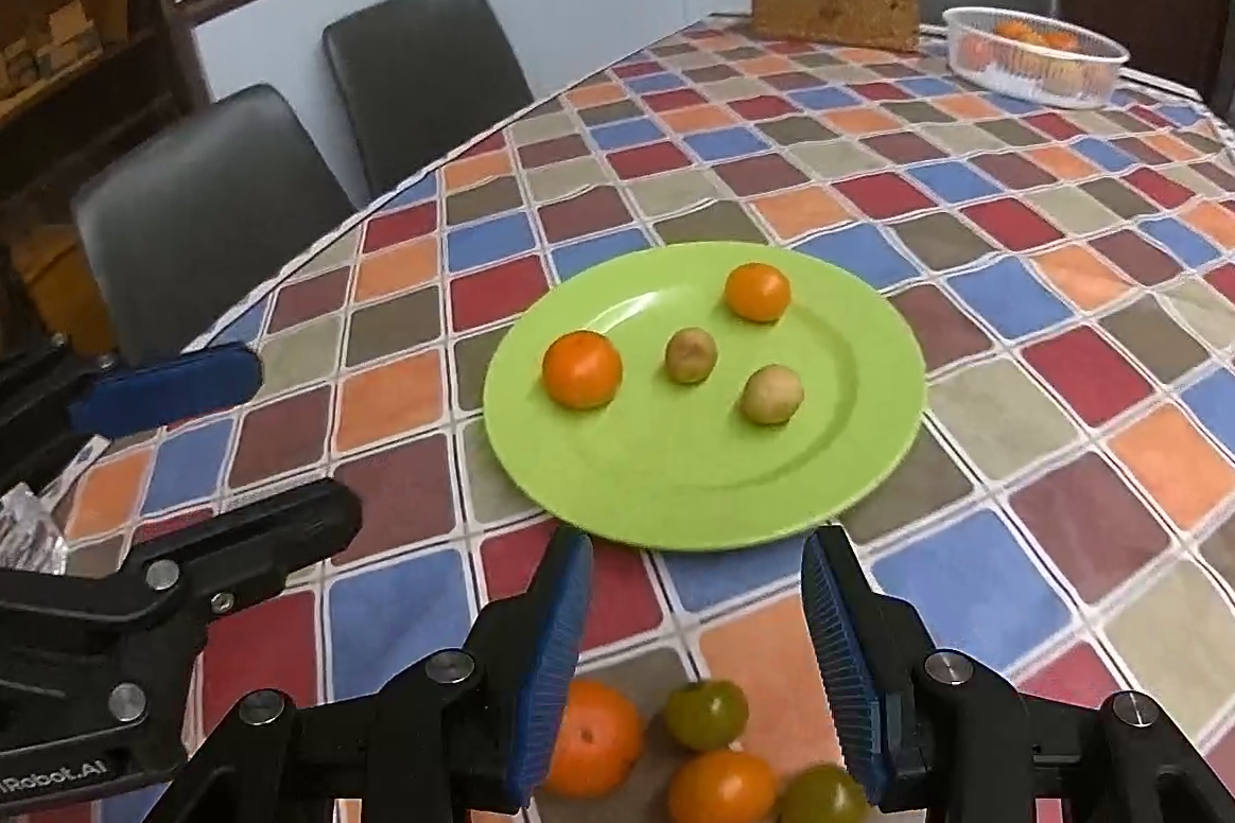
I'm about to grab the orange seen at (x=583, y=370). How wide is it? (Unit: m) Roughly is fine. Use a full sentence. The orange seen at (x=583, y=370) measures 0.04 m across.
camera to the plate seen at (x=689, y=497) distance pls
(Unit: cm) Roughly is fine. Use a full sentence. Along the camera's viewing axis, the plate seen at (x=689, y=497) is 27 cm out.
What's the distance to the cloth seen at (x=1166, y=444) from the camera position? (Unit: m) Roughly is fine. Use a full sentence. The cloth seen at (x=1166, y=444) has a depth from the camera of 0.28 m.
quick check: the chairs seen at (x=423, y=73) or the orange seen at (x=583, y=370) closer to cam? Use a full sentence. Of the chairs seen at (x=423, y=73) and the orange seen at (x=583, y=370), the shallower in depth is the orange.
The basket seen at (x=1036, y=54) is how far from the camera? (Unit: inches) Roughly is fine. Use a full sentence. The camera is separated from the basket seen at (x=1036, y=54) by 25 in.
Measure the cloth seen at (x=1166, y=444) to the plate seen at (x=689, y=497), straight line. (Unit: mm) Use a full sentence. The direct distance between the cloth seen at (x=1166, y=444) and the plate seen at (x=689, y=497) works out to 254 mm.
